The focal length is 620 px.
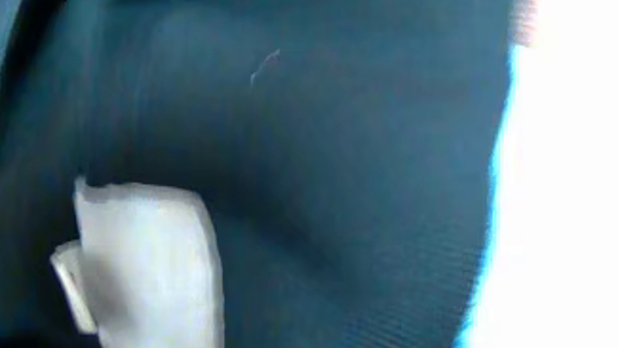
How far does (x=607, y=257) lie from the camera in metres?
0.313

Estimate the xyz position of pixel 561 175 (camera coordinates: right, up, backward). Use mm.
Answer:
(129, -1, -323)

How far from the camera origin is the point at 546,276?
0.312m

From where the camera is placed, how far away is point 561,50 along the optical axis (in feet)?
1.104

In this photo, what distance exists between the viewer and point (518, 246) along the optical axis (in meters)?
0.316

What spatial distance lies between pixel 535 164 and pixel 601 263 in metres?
0.059

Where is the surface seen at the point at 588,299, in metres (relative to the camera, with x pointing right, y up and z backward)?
(0.138, -0.062, -0.309)

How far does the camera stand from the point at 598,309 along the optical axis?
1.010 feet

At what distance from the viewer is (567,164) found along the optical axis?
324 mm

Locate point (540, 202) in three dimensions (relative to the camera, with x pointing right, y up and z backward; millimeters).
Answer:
(118, -15, -320)

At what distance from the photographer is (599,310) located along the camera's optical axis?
0.308m

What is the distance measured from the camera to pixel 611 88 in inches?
13.04

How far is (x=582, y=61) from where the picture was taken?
0.335 meters
